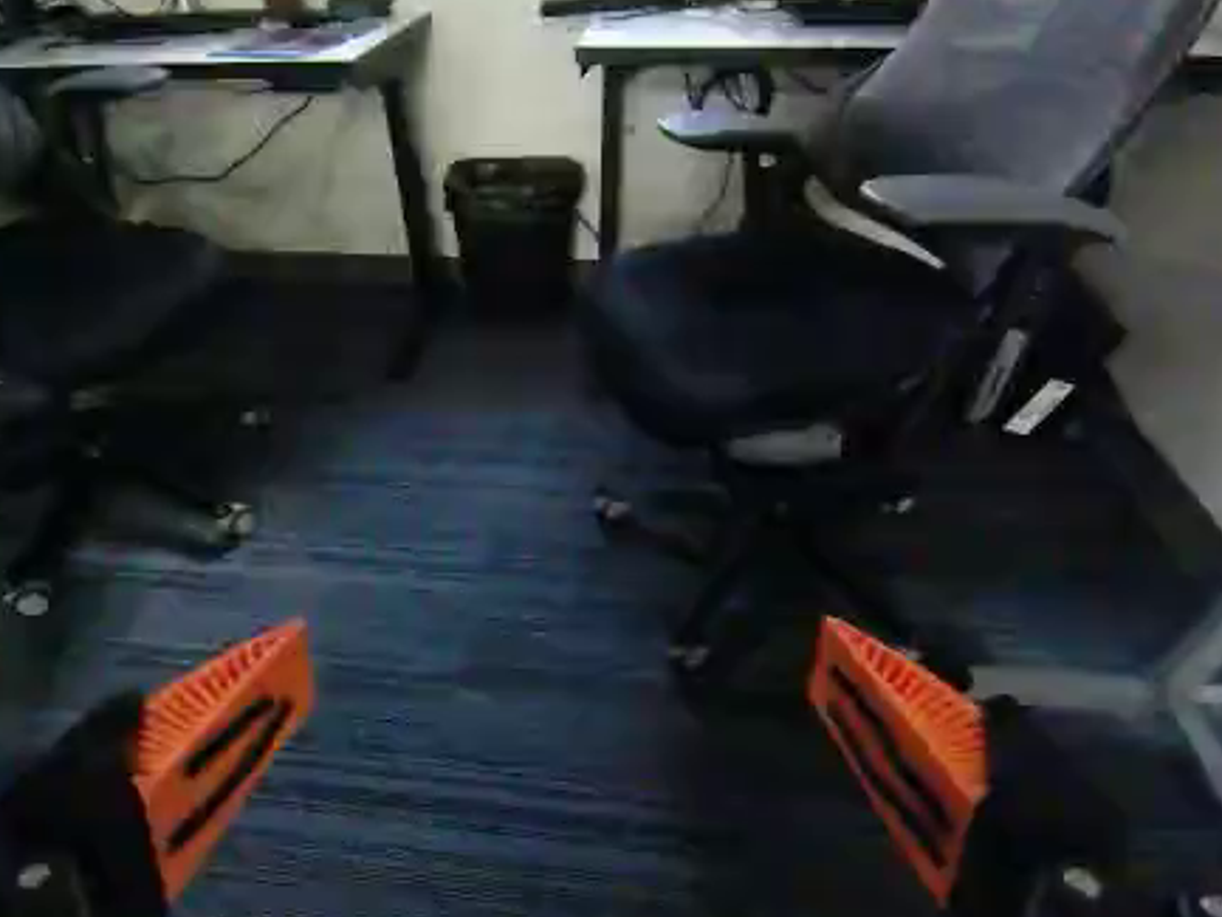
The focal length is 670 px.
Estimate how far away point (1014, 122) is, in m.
0.742
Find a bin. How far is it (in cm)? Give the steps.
Location: (517, 232)
Edge pixels: (513, 159), (513, 317)
Size in the image = 317 - 159 = 158 px
Physical size ~ 41.9 cm
Distance from the camera = focal length * physical size / size in the image = 670 * 41.9 / 158 = 177.7 cm
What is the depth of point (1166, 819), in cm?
89.6
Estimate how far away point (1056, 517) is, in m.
1.335
